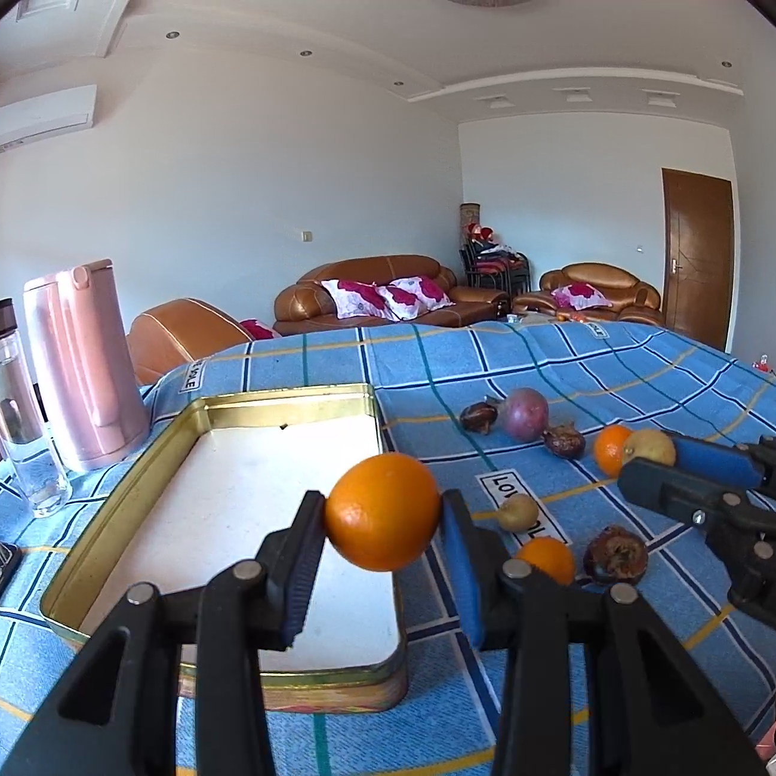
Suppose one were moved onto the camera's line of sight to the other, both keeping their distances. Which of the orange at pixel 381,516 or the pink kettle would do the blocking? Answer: the orange
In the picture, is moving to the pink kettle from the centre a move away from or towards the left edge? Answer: towards
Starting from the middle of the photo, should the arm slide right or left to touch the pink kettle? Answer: left
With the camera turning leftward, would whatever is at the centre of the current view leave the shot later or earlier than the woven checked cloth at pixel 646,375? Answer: later
